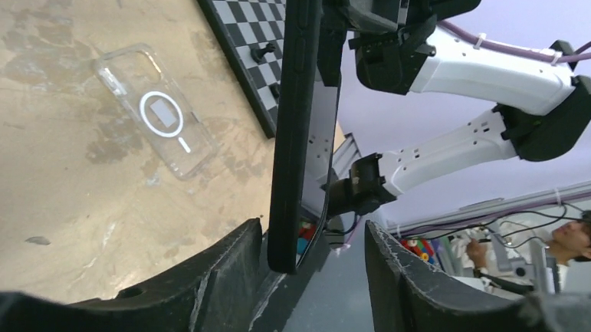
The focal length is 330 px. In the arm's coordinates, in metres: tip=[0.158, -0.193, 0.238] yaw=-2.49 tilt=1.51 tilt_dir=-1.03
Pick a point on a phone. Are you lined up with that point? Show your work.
Phone: pixel (290, 136)
Where the gripper would land if lowered straight down: (53, 292)
Error right in the picture ≈ -0.043 m (as if seen from straight overhead; perspective puts the point's pixel right of the landing spot)
Error up in the picture ≈ 0.011 m
Picture right, in the arm's axes = (cos(yaw), sin(yaw)) = (cos(-2.49), sin(-2.49)) = (-0.795, -0.606)
Picture up, in the arm's axes = (-sin(yaw), cos(yaw)) = (0.606, -0.795)
Move = error right * picture right + error up * picture up = -0.043 * (-0.795, -0.606) + 0.011 * (0.606, -0.795) = (0.041, 0.017) m
Target = tip + move = (0.158, -0.193) + (0.041, 0.017) = (0.199, -0.176) m
Distance to move = sqrt(0.041^2 + 0.017^2) = 0.044 m
Lined up (within 0.02 m)? 0.044 >= 0.02, so no
